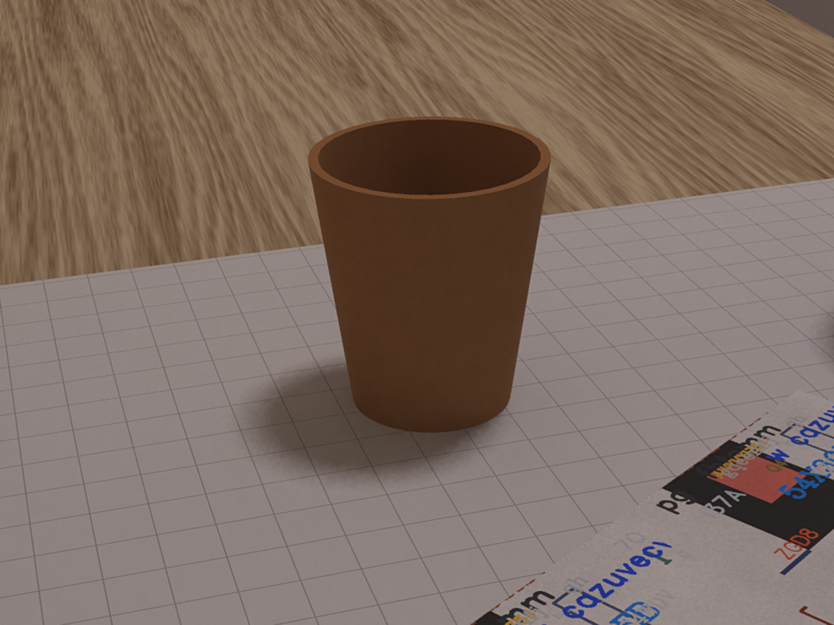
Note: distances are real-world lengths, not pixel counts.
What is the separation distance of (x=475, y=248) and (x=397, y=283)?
25 mm

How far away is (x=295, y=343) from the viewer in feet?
1.709

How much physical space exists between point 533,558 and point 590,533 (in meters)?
0.020

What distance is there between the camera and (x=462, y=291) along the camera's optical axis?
1.439 ft

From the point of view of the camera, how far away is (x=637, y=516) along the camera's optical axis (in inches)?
12.50

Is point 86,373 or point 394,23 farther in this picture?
point 394,23

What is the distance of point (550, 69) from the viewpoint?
81.3cm

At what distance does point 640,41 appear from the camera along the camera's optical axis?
861 mm

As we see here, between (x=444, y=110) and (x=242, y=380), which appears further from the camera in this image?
(x=444, y=110)

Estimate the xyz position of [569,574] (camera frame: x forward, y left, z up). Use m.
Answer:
(0.299, -0.030, -0.052)

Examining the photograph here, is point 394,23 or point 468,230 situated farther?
point 394,23

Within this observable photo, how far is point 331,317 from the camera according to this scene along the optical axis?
0.539 meters

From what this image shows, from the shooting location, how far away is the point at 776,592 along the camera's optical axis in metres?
0.293

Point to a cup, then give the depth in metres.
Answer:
[430,262], 0.432 metres

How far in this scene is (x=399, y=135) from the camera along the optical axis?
483 millimetres

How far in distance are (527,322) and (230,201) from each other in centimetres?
16.9

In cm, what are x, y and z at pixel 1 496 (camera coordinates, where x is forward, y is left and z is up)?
(43.6, 11.9, -5.3)

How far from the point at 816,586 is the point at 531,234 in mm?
176
